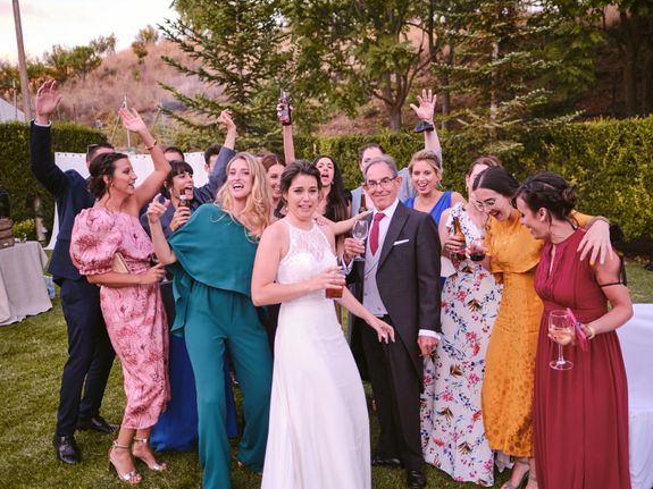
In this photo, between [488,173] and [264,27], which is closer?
[488,173]

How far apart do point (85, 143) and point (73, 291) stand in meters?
14.8

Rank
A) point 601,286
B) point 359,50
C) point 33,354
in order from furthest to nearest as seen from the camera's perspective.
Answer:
point 359,50 → point 33,354 → point 601,286

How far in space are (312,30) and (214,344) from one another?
51.5ft

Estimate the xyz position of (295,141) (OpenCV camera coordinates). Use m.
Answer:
(-1.03, -3.45, 17.38)

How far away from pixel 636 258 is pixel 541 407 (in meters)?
10.4

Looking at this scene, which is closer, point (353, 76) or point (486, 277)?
point (486, 277)

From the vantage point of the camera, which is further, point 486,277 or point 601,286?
point 486,277

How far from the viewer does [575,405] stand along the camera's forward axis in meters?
2.54

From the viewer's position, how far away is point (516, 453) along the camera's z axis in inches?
127

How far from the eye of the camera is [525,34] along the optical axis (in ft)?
43.3

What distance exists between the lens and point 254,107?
16576mm

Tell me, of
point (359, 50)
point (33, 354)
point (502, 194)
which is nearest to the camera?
point (502, 194)

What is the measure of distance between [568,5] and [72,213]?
14.3 metres

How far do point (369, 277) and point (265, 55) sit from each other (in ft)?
50.4

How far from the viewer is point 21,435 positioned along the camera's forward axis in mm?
4338

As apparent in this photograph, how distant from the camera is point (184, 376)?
395 centimetres

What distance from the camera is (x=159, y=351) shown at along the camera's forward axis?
357 centimetres

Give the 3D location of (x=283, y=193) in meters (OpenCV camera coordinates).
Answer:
(-0.25, -0.30, 3.01)

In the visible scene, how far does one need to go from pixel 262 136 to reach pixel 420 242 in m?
14.5

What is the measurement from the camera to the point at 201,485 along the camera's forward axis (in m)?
3.56

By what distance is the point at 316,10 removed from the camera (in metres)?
16.9

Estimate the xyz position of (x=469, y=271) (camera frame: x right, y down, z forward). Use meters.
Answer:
(0.98, 0.19, 3.57)
